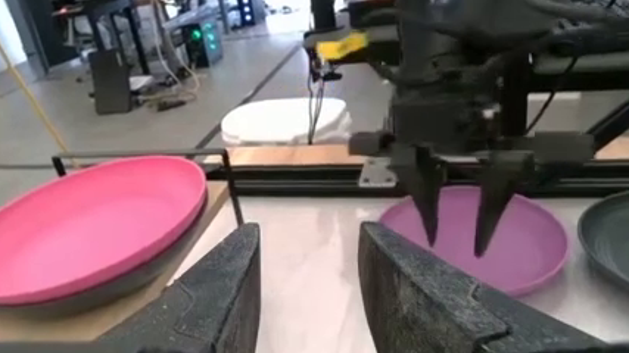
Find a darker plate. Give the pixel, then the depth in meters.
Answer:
(80, 296), 0.272 meters

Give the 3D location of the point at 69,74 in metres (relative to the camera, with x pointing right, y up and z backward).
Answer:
(-2.575, 1.077, -4.761)

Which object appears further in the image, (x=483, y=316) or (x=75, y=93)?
(x=75, y=93)

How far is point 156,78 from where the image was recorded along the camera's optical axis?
377.8 centimetres

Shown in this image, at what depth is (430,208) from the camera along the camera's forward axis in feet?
1.375

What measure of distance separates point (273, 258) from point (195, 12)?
164.40 inches

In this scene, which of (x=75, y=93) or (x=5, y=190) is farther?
(x=75, y=93)

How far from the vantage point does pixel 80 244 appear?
1.146 feet

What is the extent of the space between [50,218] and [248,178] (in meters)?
0.389

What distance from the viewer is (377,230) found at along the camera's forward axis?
0.333 feet

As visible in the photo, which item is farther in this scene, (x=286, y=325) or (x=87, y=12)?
(x=87, y=12)

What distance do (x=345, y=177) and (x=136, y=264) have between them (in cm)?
44.0

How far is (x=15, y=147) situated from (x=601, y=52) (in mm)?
3522

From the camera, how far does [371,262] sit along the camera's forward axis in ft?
0.314

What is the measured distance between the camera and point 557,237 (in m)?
0.514

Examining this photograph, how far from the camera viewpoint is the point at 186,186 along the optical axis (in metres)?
0.378

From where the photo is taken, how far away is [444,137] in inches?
14.20

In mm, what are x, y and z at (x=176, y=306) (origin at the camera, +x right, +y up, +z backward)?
(-20, -19, -67)
